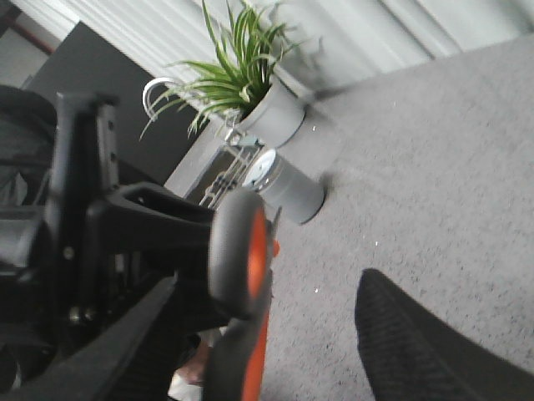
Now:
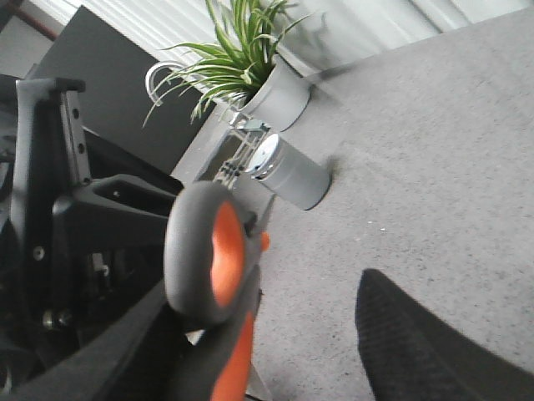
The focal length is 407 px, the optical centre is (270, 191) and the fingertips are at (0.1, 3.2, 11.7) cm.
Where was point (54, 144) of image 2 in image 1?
[88, 152]
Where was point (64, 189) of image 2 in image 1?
[97, 193]
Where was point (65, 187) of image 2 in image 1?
[97, 192]
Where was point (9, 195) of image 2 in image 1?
[39, 199]
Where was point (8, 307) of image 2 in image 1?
[40, 302]
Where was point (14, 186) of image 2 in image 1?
[51, 190]
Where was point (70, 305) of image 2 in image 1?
[96, 301]
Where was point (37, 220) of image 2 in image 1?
[69, 221]
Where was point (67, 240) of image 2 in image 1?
[102, 239]
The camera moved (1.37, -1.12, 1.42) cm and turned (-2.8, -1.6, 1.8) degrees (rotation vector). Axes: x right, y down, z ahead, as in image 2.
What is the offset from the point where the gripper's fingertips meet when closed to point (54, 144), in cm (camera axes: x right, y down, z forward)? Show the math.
Match in image 1: (88, 152)
Lens distortion: small
With the camera's turn undone = (88, 152) rotated by (2.8, 1.6, -1.8) degrees = (99, 138)
Disparity in x = 99 − 54 = 45 px
Pixels from centre = 99 − 270 = -171 px
Depth = (focal length × move right − pixels from centre × move ahead) ÷ disparity = (407 × 1.37 − (-171) × 1.42) ÷ 45 = (557.59 − (-242.82)) ÷ 45 = 800.41 ÷ 45 = 17.8 cm
Right of the camera ≈ -9.3 cm
Down from the camera ≈ -2.1 cm
Offset = (right, down, depth) − fingertips = (-9.3, -2.1, 17.8) − (0.1, 3.2, 11.7) = (-9.4, -5.3, 6.1) cm
Between the fingers? no
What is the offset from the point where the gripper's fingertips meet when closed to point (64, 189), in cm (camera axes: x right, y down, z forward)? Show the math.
Match in image 1: (97, 193)
Lens distortion: small
With the camera's turn undone = (97, 193) rotated by (2.8, 1.6, -1.8) degrees = (110, 178)
Disparity in x = 110 − 64 = 46 px
Pixels from centre = 110 − 270 = -160 px
Depth = (focal length × move right − pixels from centre × move ahead) ÷ disparity = (407 × 1.37 − (-160) × 1.42) ÷ 46 = (557.59 − (-227.2)) ÷ 46 = 784.79 ÷ 46 = 17.1 cm
Right of the camera ≈ -8.5 cm
Down from the camera ≈ -0.1 cm
Offset = (right, down, depth) − fingertips = (-8.5, -0.1, 17.1) − (0.1, 3.2, 11.7) = (-8.6, -3.3, 5.4) cm
Between the fingers? no
